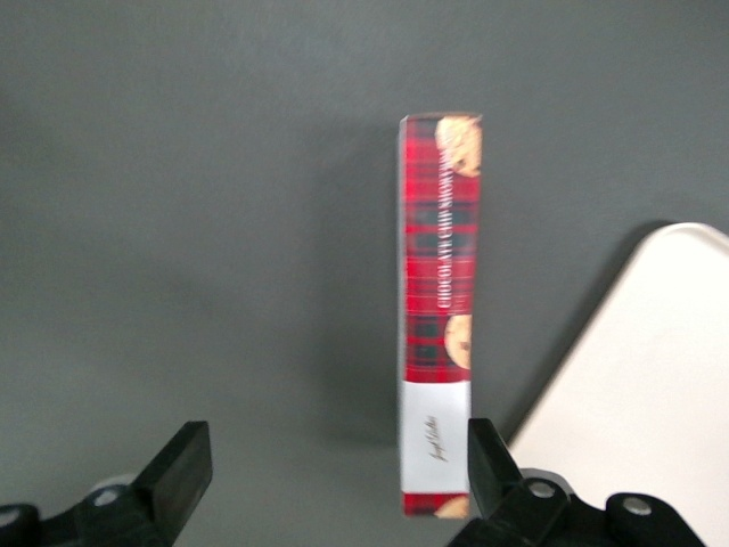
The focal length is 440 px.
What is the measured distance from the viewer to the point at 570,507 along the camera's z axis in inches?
3.92

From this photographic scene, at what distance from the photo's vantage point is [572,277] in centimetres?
34.4

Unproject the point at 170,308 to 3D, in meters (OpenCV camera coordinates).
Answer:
(-0.152, 0.022, 0.340)

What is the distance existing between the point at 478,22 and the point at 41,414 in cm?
44.9

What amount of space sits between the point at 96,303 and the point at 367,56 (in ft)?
0.900

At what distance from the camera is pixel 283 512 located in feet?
1.225

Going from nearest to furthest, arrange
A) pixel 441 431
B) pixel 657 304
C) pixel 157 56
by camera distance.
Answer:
pixel 441 431
pixel 157 56
pixel 657 304

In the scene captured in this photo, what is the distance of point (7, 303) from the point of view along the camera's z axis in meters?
0.336

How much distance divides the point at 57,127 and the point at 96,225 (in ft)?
0.238

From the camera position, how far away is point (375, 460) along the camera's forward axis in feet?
1.204

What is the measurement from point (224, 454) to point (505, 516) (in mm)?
322

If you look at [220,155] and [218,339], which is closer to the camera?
[220,155]

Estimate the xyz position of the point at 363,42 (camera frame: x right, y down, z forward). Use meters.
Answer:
(-0.003, -0.167, 0.310)

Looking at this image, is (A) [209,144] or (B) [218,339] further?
(B) [218,339]

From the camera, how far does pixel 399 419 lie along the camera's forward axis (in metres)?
0.361

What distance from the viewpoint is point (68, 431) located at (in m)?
0.355

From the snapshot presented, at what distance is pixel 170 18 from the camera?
304mm

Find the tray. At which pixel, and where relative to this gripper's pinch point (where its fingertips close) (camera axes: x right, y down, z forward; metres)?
(649, 389), offset (0.242, 0.037, 0.194)
